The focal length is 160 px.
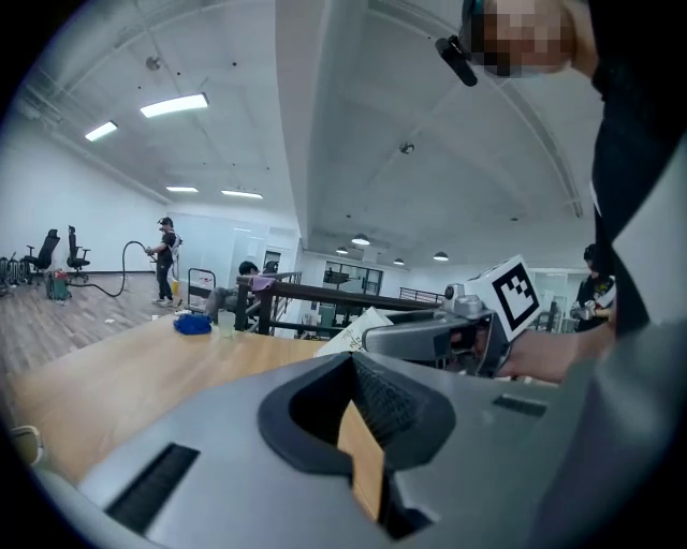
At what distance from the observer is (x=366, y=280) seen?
24.919 feet

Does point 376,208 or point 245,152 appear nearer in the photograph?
point 245,152

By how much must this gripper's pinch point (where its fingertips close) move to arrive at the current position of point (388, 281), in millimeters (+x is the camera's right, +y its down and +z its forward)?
(2056, 393, 7672)

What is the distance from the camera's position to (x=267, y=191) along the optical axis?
487.0cm

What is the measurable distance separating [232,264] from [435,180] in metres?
6.213

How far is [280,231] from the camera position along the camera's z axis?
5204 mm

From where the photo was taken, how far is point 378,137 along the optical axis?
232.5 centimetres

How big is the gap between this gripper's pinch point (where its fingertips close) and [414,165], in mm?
3818

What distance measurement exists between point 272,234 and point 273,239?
0.188m

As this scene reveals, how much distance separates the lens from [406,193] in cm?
386.3

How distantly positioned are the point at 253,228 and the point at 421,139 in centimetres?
517.9

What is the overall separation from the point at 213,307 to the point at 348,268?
238.67 inches

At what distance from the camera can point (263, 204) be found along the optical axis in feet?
16.195

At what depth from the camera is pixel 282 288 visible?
857mm

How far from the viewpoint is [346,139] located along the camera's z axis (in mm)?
2473

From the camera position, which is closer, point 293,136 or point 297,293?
point 297,293

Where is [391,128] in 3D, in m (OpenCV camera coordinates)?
(0.736, -2.353, 2.067)

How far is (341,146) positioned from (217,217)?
15.270 ft

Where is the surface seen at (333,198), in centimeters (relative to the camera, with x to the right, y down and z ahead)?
(-38.5, -225.2, 469.0)

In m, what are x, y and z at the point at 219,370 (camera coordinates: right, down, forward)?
(-0.403, 0.314, 0.393)

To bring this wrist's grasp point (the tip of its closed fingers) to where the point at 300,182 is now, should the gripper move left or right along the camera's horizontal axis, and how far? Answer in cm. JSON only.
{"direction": "left", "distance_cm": 57.5}

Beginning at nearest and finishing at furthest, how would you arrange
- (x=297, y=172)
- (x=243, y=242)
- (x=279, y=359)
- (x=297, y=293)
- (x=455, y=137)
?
(x=279, y=359) → (x=297, y=293) → (x=297, y=172) → (x=455, y=137) → (x=243, y=242)

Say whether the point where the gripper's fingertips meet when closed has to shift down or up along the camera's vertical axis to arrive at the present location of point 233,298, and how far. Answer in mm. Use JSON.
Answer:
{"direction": "down", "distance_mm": 305}

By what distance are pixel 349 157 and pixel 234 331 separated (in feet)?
11.612

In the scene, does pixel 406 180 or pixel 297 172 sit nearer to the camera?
pixel 297 172

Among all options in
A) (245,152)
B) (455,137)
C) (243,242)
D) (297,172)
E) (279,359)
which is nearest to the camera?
(279,359)

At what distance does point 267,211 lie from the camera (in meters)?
5.001
